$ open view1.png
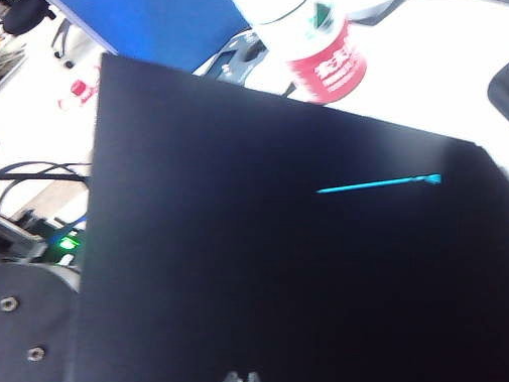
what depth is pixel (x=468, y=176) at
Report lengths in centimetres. 24.9cm
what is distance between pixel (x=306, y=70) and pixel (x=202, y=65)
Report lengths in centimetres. 38.4cm
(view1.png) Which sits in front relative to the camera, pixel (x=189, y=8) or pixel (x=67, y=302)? pixel (x=67, y=302)
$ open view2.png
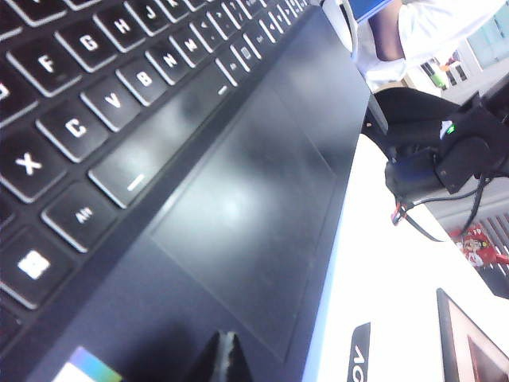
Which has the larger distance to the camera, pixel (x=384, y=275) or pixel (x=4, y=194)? pixel (x=384, y=275)
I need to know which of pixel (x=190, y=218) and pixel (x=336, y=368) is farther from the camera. pixel (x=336, y=368)
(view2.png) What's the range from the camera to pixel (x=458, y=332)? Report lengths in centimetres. 43.5cm
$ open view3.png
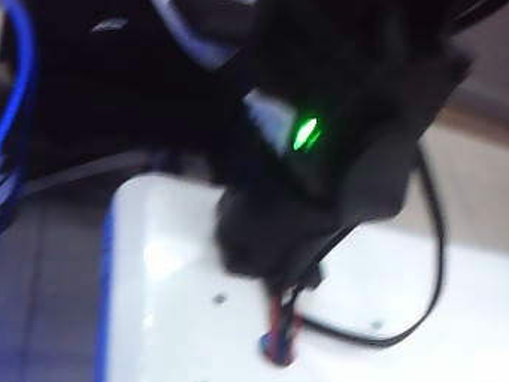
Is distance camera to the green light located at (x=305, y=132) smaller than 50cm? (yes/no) yes
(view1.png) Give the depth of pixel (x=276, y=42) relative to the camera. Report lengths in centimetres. 33.6cm
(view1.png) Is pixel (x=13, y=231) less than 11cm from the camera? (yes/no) no
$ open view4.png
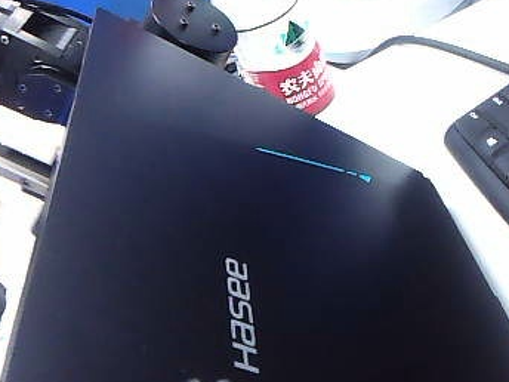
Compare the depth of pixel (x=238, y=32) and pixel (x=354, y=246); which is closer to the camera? pixel (x=354, y=246)
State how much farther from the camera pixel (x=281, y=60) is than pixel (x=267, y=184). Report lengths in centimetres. 18.2cm
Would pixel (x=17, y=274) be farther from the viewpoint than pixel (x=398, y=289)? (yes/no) yes
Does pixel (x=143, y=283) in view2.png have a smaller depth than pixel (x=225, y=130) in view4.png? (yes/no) yes
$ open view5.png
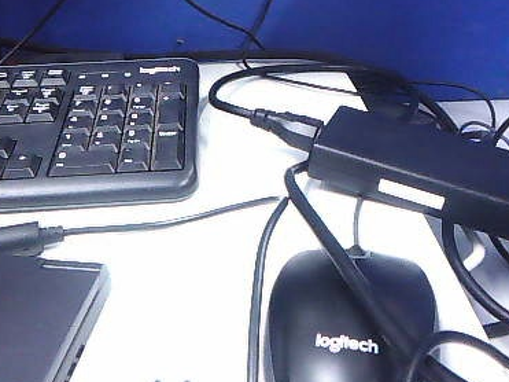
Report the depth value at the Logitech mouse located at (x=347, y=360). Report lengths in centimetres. 20.6cm
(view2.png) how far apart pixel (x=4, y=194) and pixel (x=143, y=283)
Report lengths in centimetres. 3.6cm
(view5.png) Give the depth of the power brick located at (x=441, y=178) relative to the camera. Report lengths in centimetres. 32.5cm
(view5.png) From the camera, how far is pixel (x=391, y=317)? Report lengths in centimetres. 20.7cm
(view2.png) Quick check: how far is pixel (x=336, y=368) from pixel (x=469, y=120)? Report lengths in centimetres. 29.7cm
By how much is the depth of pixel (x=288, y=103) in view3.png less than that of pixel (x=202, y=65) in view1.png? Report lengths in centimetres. 42.5cm
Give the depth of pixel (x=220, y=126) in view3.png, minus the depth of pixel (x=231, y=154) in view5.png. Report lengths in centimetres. 81.0cm
